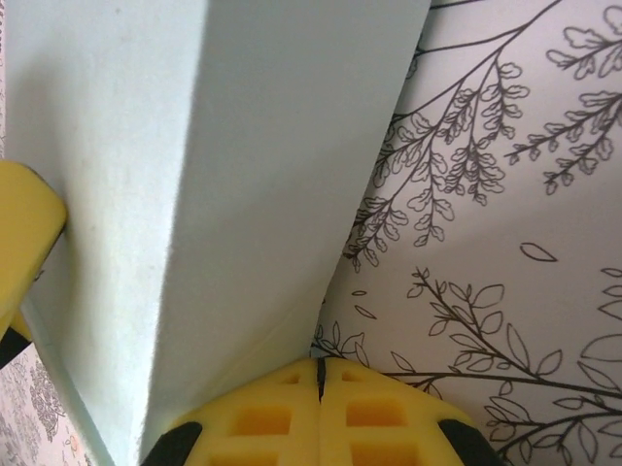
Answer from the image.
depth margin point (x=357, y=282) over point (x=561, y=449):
0.9 inches.
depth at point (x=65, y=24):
3.0 inches.
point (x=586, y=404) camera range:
2.4 inches.
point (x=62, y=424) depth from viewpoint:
9.0 inches.
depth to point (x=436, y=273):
3.0 inches.
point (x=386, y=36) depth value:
2.5 inches.
